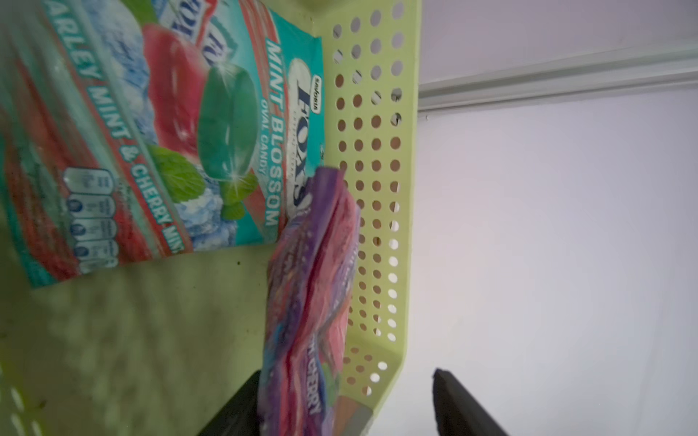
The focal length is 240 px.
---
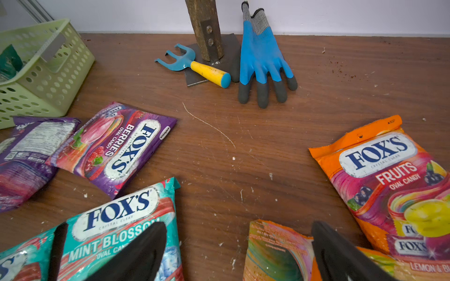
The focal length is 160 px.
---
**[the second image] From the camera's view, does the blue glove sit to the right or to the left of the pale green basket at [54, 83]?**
Right

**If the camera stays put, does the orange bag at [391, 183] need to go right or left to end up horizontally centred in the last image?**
Left

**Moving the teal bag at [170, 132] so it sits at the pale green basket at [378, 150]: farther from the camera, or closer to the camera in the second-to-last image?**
Farther

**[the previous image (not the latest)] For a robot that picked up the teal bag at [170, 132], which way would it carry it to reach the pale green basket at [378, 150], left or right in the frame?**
Right

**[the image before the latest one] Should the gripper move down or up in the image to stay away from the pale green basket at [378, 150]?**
Down

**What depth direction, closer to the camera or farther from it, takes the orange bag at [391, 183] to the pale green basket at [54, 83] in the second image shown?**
Farther

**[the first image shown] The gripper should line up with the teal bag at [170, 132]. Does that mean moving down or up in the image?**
Up

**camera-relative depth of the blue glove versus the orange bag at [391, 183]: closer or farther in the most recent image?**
Farther

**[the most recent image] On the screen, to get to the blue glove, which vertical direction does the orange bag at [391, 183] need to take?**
Up

